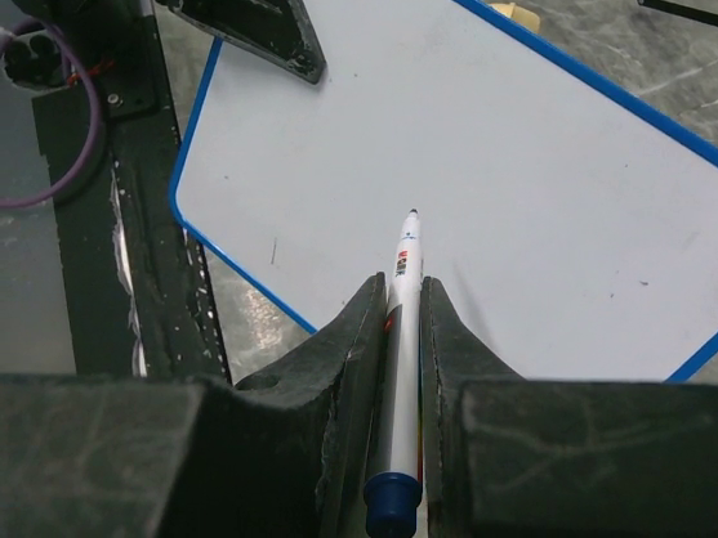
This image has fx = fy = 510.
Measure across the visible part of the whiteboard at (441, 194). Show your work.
Real span: about 29.7 cm
Edges: (211, 54), (708, 357)
Apparent span = sqrt((708 - 211)^2 + (357 - 54)^2) = 582 px
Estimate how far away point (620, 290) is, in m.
0.229
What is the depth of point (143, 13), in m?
0.531
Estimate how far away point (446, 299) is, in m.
0.125
